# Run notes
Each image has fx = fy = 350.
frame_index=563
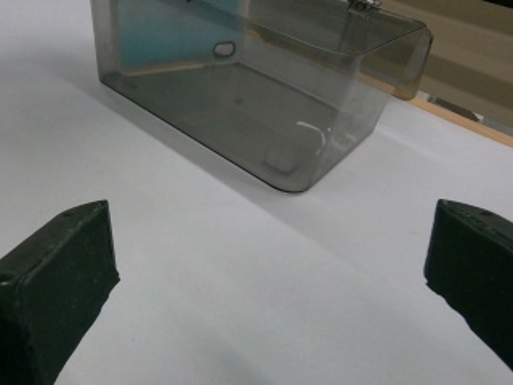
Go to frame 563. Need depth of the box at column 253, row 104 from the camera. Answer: 22.0 centimeters
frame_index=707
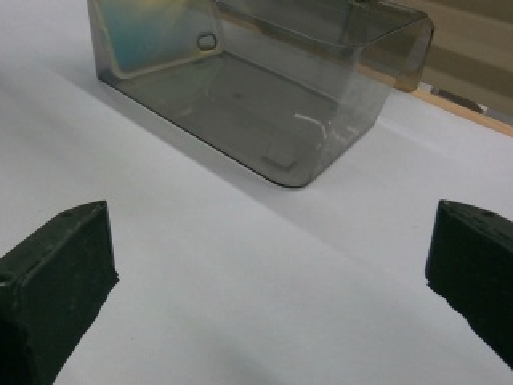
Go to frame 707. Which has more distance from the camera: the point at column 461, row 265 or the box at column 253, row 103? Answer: the box at column 253, row 103
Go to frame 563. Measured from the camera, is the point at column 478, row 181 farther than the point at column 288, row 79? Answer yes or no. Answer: yes
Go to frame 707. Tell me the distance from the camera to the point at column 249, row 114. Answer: 22.4 centimeters
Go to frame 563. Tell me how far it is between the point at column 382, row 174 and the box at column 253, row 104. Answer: 12.9 centimeters
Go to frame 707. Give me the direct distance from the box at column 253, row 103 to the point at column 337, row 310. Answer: 12.9 centimeters
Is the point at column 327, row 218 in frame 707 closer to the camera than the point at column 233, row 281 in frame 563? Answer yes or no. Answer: no
